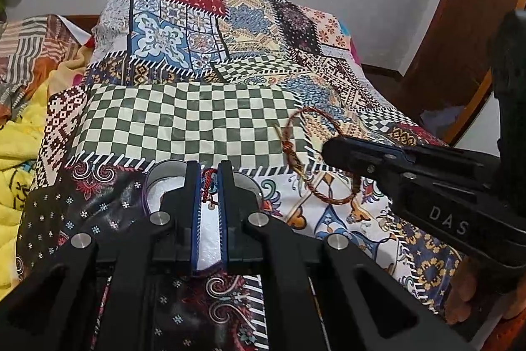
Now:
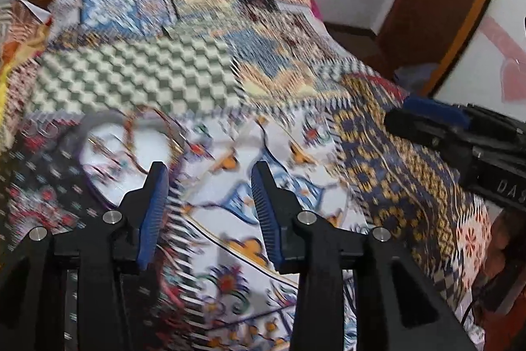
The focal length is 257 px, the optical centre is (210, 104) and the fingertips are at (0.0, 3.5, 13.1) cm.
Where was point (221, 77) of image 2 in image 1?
[290, 131]
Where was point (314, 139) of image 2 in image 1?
[370, 194]
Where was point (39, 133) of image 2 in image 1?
[93, 177]
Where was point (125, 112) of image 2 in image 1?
[191, 161]
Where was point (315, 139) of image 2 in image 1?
[371, 195]
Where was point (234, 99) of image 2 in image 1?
[303, 155]
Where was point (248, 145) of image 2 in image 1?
[315, 202]
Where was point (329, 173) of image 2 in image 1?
[382, 228]
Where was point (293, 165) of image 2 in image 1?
[351, 222]
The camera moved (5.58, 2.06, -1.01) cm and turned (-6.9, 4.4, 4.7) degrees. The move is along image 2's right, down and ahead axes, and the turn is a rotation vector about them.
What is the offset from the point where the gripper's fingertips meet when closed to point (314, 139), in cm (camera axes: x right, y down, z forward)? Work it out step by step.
In image 1: (370, 194)
Lens distortion: too large to triangulate
Depth ≈ 28.5 cm
Right of the camera ≈ 12.3 cm
Down from the camera ≈ 4.1 cm
From the fingertips = (right, down, depth) - fingertips = (12.3, 4.1, 28.5) - (0.0, 3.5, 13.1) = (12.3, 0.6, 15.4) cm
Between the fingers? no
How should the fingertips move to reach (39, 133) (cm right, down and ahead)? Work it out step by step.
In image 1: (93, 177)
Lens distortion: too large to triangulate
Depth ≈ 21.6 cm
Right of the camera ≈ -17.3 cm
Down from the camera ≈ 2.9 cm
From the fingertips = (right, down, depth) - fingertips = (-17.3, 2.9, 21.6) - (0.0, 3.5, 13.1) = (-17.3, -0.6, 8.5) cm
Between the fingers? no
